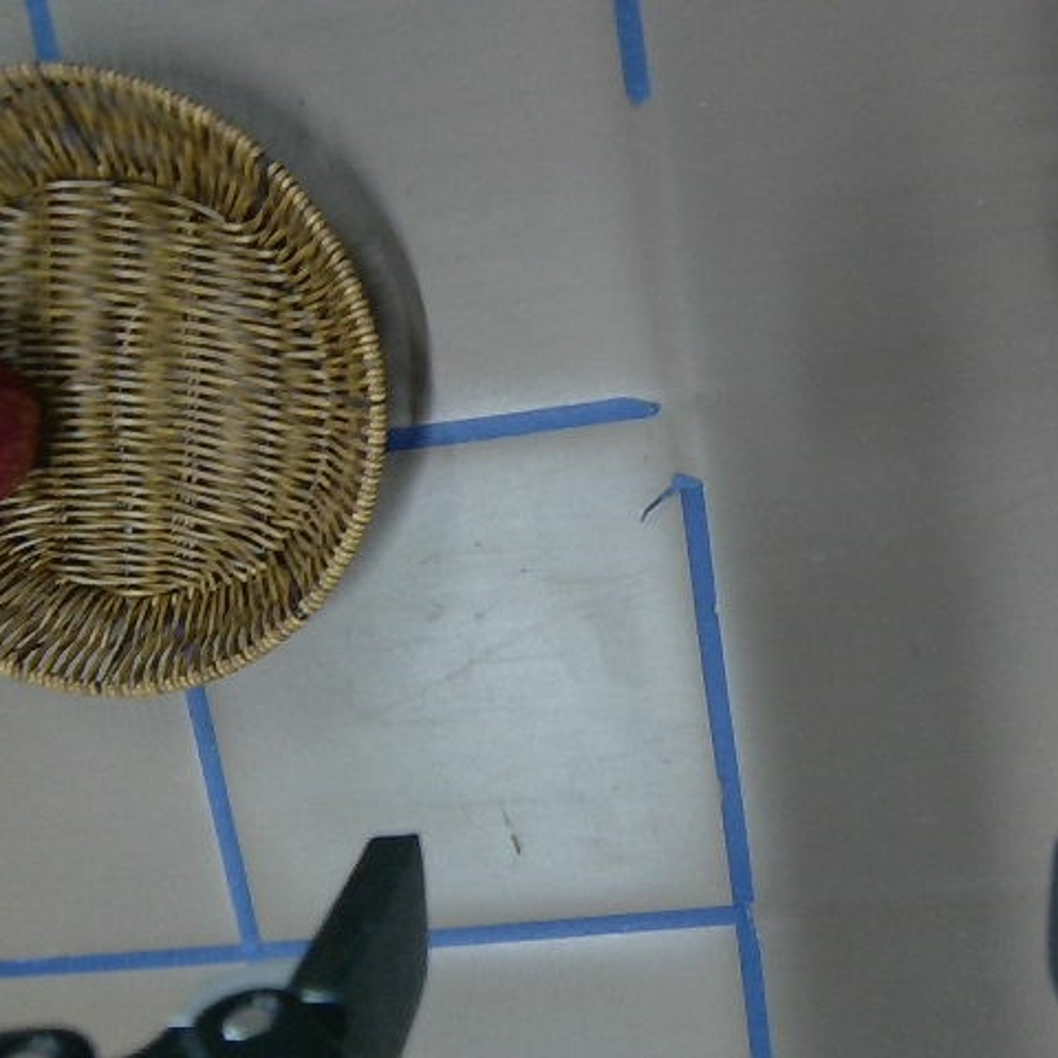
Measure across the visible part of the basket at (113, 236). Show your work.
Real size ≈ 24.1 cm
Edges: (154, 87), (154, 693)
Size in pixels = 693 − 87 = 606 px
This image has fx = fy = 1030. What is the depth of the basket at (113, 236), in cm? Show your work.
Depth = focal length × real size / size in pixels = 1030 × 24.1 / 606 = 41.0 cm
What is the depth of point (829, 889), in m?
0.47
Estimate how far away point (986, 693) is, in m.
0.45
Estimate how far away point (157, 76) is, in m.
0.42
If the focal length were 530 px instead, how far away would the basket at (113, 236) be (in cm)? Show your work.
Depth = focal length × real size / size in pixels = 530 × 24.1 / 606 = 21.1 cm
